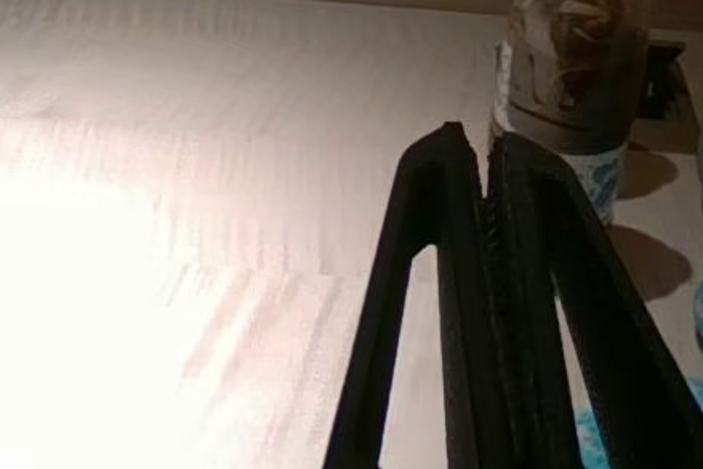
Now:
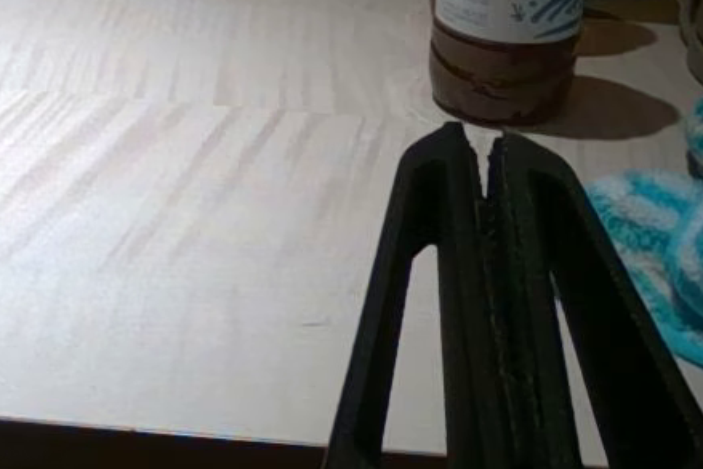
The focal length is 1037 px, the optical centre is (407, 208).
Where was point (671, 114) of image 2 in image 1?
[686, 270]
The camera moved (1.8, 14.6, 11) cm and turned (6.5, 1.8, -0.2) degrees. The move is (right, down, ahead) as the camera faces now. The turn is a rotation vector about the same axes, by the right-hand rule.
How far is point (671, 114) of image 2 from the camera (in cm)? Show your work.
Match in image 1: (686, 270)
Lens distortion: small
With the camera's turn undone = (686, 270) rotated by (-6.5, -1.8, 0.2) degrees = (654, 389)
Disparity in y = 389 − 114 = 275 px
Pixels from centre = 389 − 208 = 181 px
Depth = (focal length × move down − pixels from centre × move ahead) ÷ disparity = (1037 × 14.6 − 181 × 11) ÷ 275 = (15140.2 − 1991) ÷ 275 = 13149.2 ÷ 275 = 47.8 cm
